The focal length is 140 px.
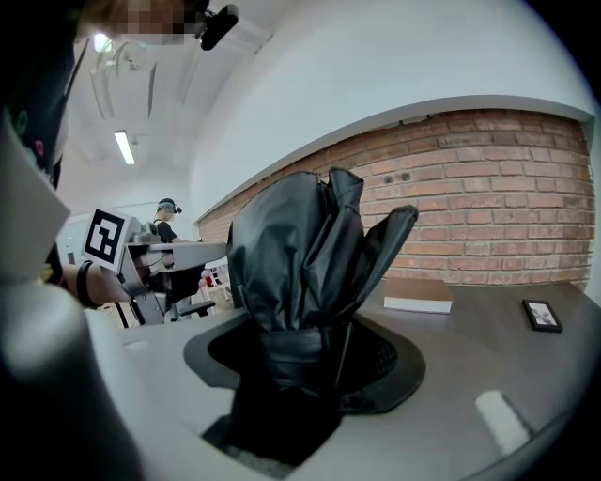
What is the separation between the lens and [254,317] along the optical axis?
0.237ft

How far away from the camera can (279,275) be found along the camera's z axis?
0.071 metres

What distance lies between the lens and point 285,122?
0.643 metres

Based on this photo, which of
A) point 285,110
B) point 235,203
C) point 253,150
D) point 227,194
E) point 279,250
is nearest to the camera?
point 279,250

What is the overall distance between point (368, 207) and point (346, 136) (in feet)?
1.098

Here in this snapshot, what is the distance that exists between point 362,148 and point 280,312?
2.368 ft

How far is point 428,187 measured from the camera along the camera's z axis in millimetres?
418

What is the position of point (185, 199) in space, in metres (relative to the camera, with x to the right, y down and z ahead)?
(-3.168, -1.023, 3.156)

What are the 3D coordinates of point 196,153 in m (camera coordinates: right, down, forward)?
(-2.072, -1.653, 2.175)

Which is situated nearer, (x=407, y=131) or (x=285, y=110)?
(x=407, y=131)

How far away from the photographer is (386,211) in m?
0.548

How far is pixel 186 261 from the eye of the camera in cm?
14.9

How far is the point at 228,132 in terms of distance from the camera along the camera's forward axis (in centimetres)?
113.5

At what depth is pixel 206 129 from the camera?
1.693 metres

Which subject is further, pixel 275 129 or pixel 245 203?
pixel 245 203

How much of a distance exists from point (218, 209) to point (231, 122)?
1.235 meters

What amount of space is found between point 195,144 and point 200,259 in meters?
3.594
